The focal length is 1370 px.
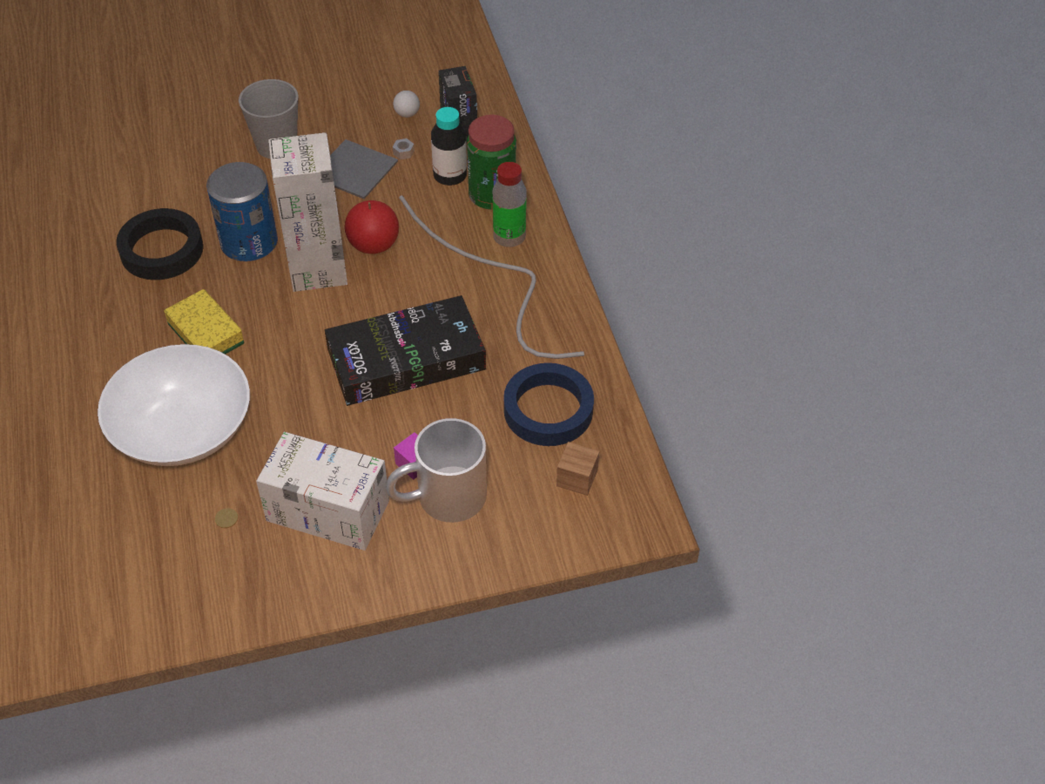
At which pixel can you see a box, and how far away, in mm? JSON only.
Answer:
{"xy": [324, 490], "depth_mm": 1436}

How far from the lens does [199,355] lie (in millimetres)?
1599

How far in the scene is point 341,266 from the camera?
5.576 feet

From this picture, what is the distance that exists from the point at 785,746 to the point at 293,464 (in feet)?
3.67

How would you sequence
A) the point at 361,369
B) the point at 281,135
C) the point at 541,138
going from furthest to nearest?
1. the point at 541,138
2. the point at 281,135
3. the point at 361,369

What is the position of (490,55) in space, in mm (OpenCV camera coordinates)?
(-47, -498, 2020)

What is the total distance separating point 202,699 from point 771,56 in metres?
2.04

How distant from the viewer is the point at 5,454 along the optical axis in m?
1.56

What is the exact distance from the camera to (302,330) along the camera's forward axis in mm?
1679

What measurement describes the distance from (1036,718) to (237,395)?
1.45 metres

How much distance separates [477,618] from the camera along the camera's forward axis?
2.35 metres

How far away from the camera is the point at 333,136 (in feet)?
6.25

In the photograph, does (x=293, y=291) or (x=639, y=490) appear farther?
(x=293, y=291)

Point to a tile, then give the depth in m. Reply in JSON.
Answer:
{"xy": [359, 168], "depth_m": 1.858}

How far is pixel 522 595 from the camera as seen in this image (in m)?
1.47

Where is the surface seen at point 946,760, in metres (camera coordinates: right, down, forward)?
(0.679, 0.591, 2.191)

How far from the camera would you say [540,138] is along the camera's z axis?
3.12 m

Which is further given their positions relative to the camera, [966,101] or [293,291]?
[966,101]

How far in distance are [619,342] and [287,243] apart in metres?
1.19
